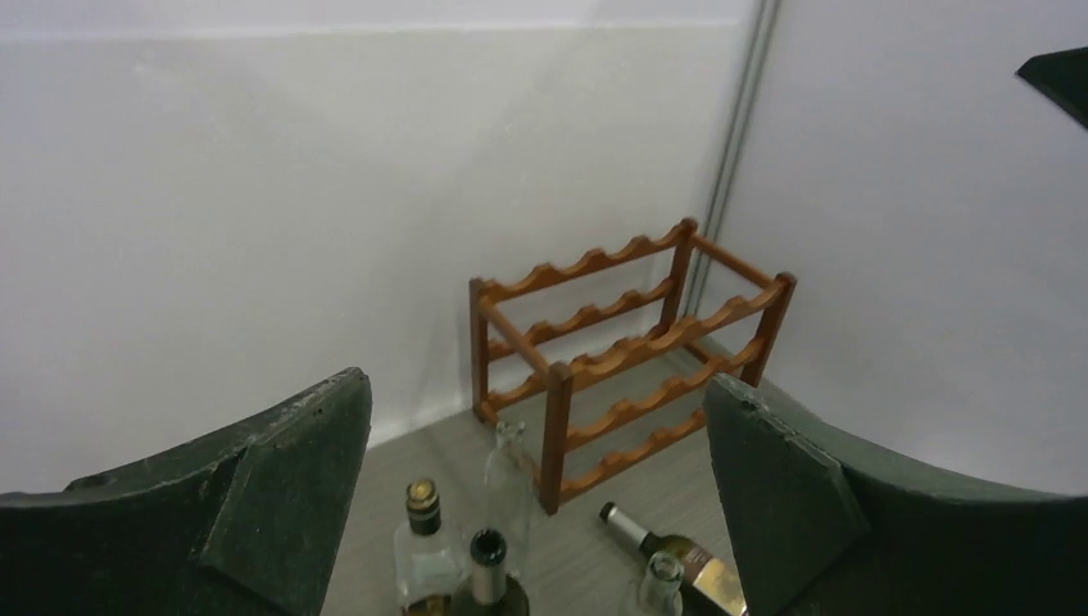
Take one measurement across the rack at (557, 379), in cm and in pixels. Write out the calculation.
Actual span ≈ 50.2 cm
Opposite edges: (477, 417), (745, 262)
Span in pixels = √((745 − 477)² + (417 − 262)²) = 310 px
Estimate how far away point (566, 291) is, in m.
0.950
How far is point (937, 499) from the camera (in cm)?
6.0
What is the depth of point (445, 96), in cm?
67.5
